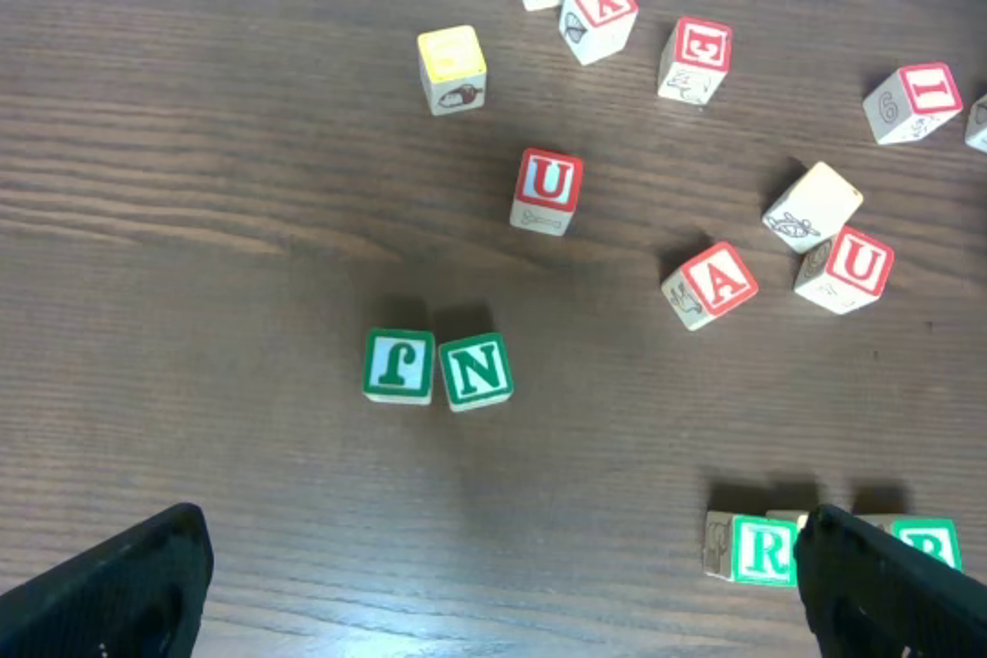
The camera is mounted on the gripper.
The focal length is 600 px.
If the photo were cut vertically halfway between the red-lettered cube located at (710, 284) and the yellow block located at (450, 48), would the red-lettered cube located at (710, 284) be on the right or left piece?
right

If the red-lettered cube located at (710, 284) and the yellow block located at (450, 48) were packed in a box in reverse order from how the photo shows them, which side would the red-lettered cube located at (710, 284) be on, left or right?
left

